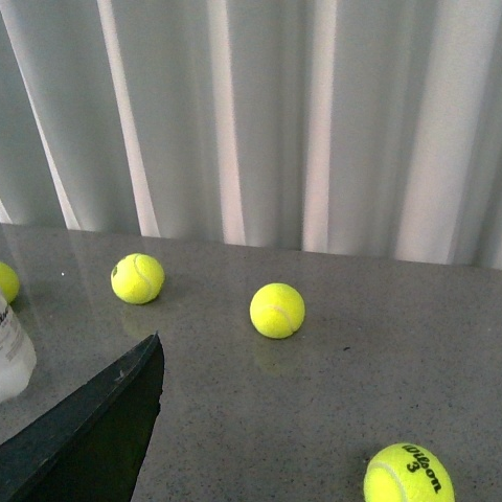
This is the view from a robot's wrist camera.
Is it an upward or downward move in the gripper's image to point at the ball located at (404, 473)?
The gripper, to aim squarely at the ball located at (404, 473), must move in the image down.

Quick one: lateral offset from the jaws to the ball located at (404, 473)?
With respect to the gripper tips, the lateral displacement of the ball located at (404, 473) is 6.9 cm to the right.

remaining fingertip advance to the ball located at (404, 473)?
The forward distance from the fingertips along the gripper's axis to the ball located at (404, 473) is 10.3 cm.

